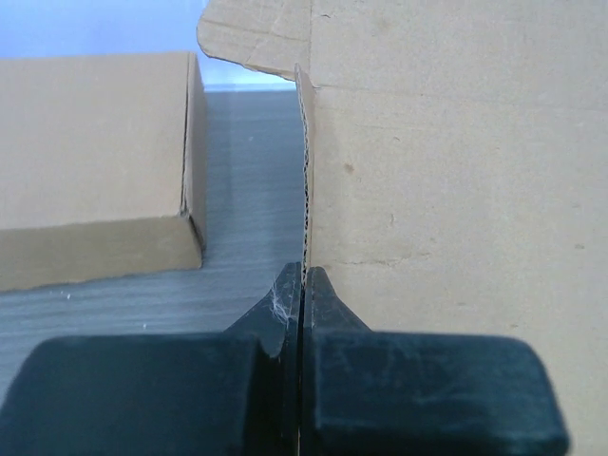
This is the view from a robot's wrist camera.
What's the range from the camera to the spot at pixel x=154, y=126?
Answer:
Somewhere near 292mm.
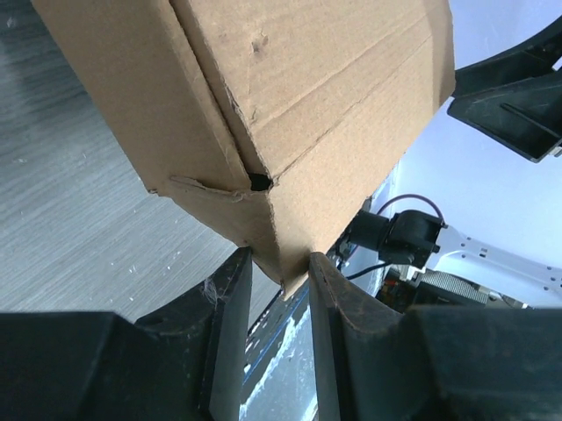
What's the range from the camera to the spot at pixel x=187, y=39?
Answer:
Somewhere near 88mm.
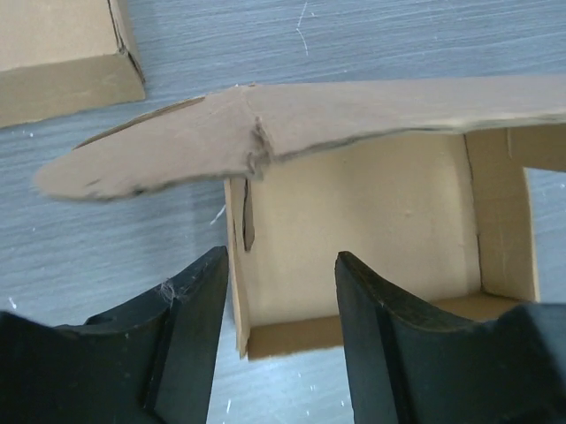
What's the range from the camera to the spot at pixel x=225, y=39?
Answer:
Somewhere near 332mm.
